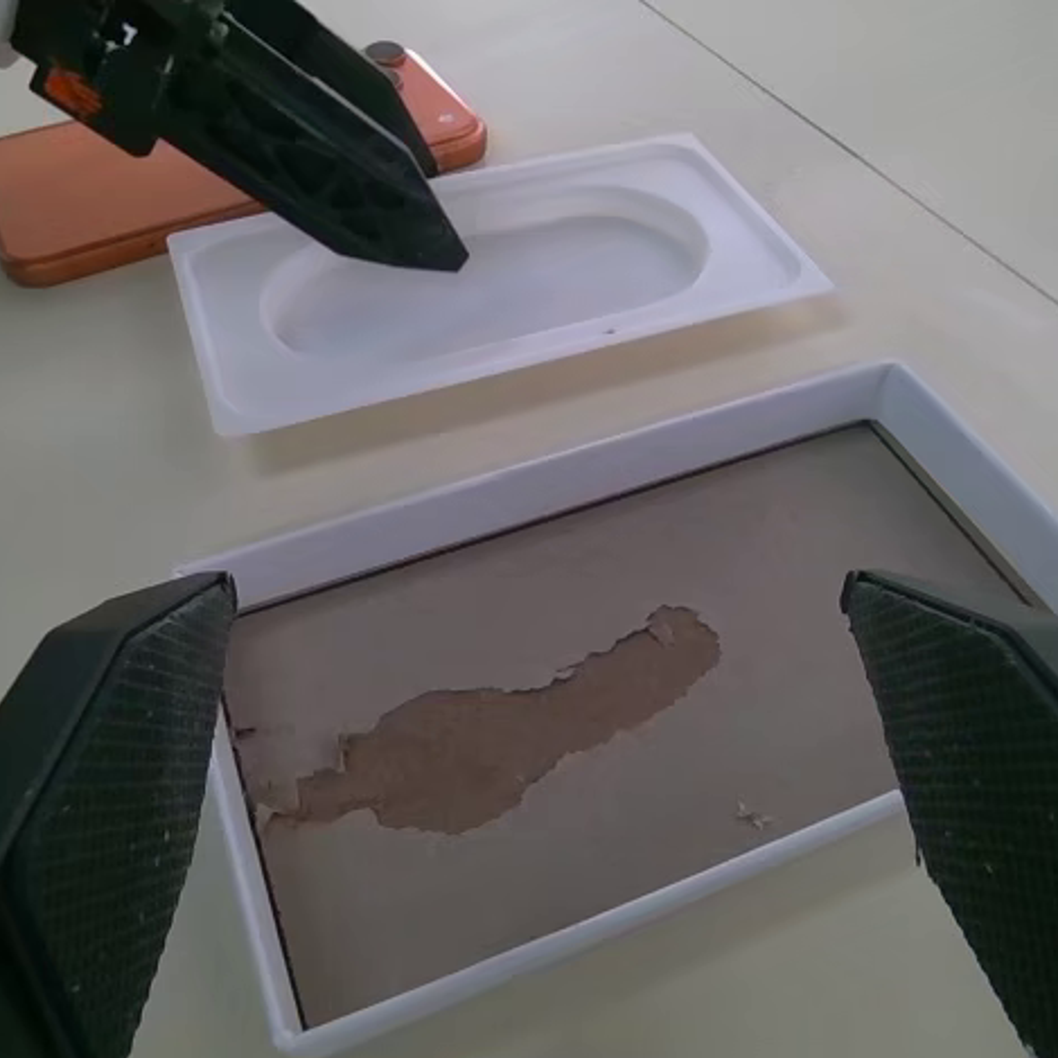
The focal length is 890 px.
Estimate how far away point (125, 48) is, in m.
0.183
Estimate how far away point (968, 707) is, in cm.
7.7
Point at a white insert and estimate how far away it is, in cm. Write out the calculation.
Location: (628, 242)
Endpoints: (191, 339), (755, 202)
Apparent span = √((755 − 191)² + (339 − 202)²) = 580 px
Real span ≈ 18.2 cm
Distance from the camera = focal length × real span ÷ apparent span = 890 × 18.2 ÷ 580 = 27.9 cm
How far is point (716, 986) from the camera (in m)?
0.143
